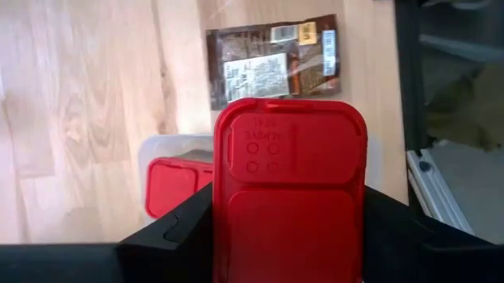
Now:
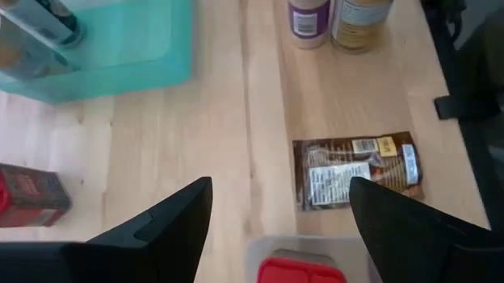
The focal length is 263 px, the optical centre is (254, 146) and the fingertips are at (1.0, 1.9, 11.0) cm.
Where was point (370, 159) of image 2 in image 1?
[288, 49]
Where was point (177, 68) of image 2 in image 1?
out of view
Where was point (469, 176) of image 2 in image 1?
[393, 65]
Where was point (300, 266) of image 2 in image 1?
[190, 165]
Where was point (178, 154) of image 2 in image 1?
[79, 51]
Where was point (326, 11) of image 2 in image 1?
out of view
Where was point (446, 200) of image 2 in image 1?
[364, 92]
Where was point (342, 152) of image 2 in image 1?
[259, 42]
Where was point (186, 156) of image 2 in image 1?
[88, 52]
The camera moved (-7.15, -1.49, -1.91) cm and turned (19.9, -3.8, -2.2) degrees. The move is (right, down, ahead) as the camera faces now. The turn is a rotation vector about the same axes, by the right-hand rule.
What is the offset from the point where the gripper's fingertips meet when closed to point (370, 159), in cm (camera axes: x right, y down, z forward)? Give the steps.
In image 1: (288, 49)
Lens distortion: small
Corrected for the turn = (288, 49) rotated by (-19.9, 3.8, 2.2) degrees = (305, 146)
Parallax in x = 305 - 370 = -65 px
Pixels from centre = 305 - 254 = 51 px
Depth = (focal length × move right - pixels from centre × move ahead) / parallax = (263 × (-7.15) - 51 × (-1.91)) / (-65) = (-1880.45 - (-97.41)) / (-65) = -1783.04 / (-65) = 27.4 cm
Right of the camera = (x - centre x) × depth / focal length = (370 - 254) × 27.4 / 263 = 12.1 cm
Down from the camera = (y - centre y) × depth / focal length = (159 - 146) × 27.4 / 263 = 1.4 cm
Offset = (right, down, depth) - fingertips = (12.1, 1.4, 27.4) - (1.0, 1.9, 11.0) = (11.1, -0.5, 16.4) cm
Would the fingertips close on that exact spot? no
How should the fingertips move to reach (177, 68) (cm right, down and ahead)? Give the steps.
In image 1: out of view, so can't triangulate
Depth ≈ 32.1 cm
Right of the camera = (x - centre x) × depth / focal length = (177 - 254) × 32.1 / 263 = -9.4 cm
Down from the camera = (y - centre y) × depth / focal length = (68 - 146) × 32.1 / 263 = -9.5 cm
Offset = (right, down, depth) - fingertips = (-9.4, -9.5, 32.1) - (1.0, 1.9, 11.0) = (-10.4, -11.4, 21.1) cm
Would the fingertips close on that exact spot? no
